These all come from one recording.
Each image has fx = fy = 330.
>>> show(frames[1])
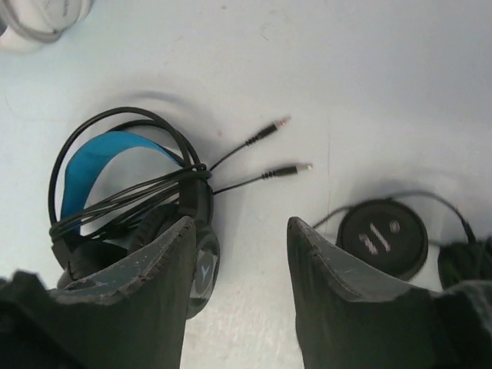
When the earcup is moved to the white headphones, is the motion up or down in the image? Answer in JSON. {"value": "up"}
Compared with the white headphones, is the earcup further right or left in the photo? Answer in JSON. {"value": "right"}
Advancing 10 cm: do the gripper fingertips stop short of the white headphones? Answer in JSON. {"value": true}
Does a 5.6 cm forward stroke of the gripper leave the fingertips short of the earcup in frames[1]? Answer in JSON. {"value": true}
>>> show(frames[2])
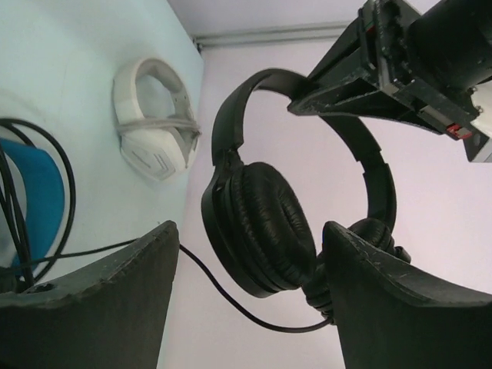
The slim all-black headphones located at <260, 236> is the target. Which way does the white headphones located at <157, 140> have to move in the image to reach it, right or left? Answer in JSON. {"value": "right"}
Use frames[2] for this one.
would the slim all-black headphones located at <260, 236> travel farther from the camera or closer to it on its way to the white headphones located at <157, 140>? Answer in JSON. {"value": "farther"}
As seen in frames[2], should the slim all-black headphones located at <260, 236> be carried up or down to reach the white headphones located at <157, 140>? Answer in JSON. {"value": "up"}
